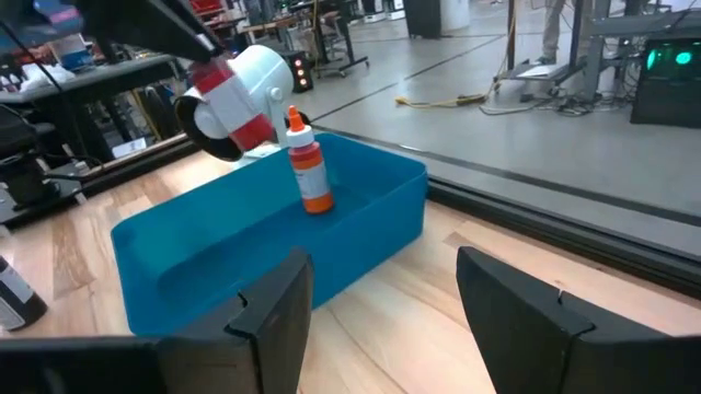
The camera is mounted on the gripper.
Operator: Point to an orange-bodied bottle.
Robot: column 312, row 169
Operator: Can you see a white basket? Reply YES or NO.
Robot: NO.
